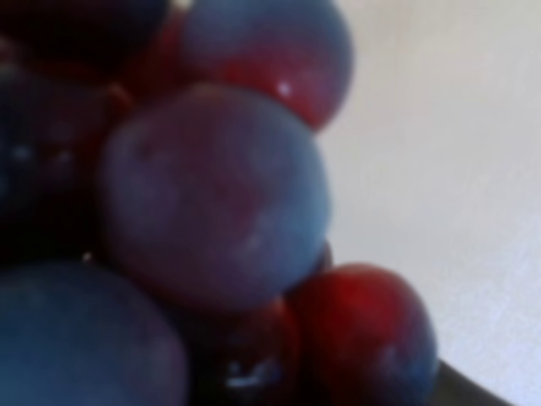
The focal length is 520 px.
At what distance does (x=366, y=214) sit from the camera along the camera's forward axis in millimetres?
274

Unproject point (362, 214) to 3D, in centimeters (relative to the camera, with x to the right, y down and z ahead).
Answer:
(4.6, 0.0, 27.4)

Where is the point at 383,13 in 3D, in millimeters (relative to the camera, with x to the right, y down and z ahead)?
(50, -93, 244)

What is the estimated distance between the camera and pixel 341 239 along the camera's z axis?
27.8 cm

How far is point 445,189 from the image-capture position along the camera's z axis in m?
0.271

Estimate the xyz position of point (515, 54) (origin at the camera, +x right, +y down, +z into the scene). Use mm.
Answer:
(115, -76, 251)

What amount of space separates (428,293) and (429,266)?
1.7cm

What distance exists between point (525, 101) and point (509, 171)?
1.38 inches

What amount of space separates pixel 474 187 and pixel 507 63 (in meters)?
0.062

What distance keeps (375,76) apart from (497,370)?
185 millimetres

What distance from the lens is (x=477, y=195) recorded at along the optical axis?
273mm

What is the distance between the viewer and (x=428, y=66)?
0.253 meters

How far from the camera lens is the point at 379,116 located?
0.259 meters

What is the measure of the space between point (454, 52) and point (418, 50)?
0.017 m

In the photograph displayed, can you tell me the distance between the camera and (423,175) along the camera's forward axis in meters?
0.268

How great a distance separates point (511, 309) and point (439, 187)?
0.280ft

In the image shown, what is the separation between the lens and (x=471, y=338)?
0.980 ft

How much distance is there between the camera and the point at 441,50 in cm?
25.0
